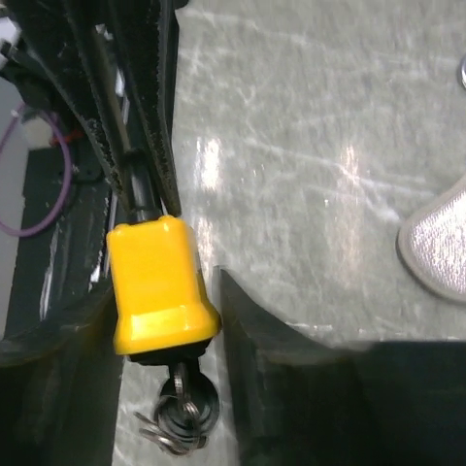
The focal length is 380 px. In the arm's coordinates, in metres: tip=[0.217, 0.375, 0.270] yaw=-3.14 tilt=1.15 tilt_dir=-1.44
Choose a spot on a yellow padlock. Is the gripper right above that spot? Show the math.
Yellow padlock: pixel (165, 311)
Going straight down, the gripper lands at: (171, 278)
Error right in the picture: about 0.013 m
Error up in the picture: about -0.015 m
Picture right, in the arm's axes = (cos(yaw), sin(yaw)) = (cos(-3.14), sin(-3.14)) = (-1.000, -0.002)
Picture up, in the arm's axes = (-sin(yaw), cos(yaw)) = (0.002, -1.000)
Move = error right * picture right + error up * picture up = 0.013 * (-1.000, -0.002) + (-0.015) * (0.002, -1.000) = (-0.013, 0.015) m
Target = tip + move = (0.217, 0.375) + (-0.013, 0.015) = (0.204, 0.390) m
Distance to move = sqrt((-0.013)^2 + 0.015^2) = 0.01985 m
Lined up (within 0.02 m)? 0.01985 < 0.02, so yes
